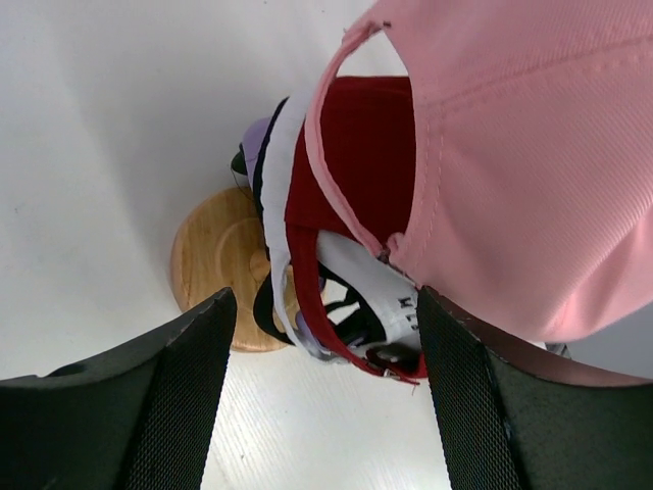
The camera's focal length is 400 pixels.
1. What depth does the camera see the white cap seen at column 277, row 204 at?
8.2 inches
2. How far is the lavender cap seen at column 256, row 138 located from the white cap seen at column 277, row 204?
2.3 inches
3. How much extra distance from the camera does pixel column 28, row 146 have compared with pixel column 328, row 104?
3.1 inches
